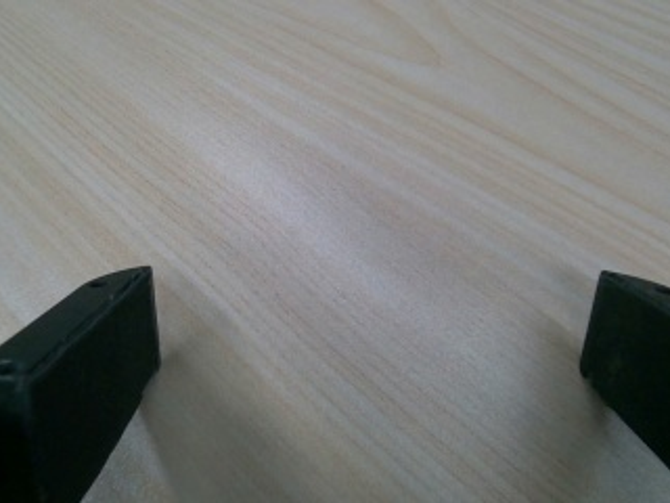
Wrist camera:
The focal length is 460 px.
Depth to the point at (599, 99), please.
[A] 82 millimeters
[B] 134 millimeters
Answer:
[B]
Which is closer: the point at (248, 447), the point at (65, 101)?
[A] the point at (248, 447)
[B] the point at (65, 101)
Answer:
[A]
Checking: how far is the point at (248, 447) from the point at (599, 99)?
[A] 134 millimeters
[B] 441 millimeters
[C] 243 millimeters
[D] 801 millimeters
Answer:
[A]
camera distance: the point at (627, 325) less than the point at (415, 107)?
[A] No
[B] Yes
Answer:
[B]
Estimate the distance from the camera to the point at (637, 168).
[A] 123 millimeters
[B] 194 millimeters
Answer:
[A]
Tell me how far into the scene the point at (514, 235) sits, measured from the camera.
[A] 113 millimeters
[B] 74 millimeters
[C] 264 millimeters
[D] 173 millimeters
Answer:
[A]
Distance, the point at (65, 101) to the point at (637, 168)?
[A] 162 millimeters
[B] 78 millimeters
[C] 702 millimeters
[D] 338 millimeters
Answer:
[A]
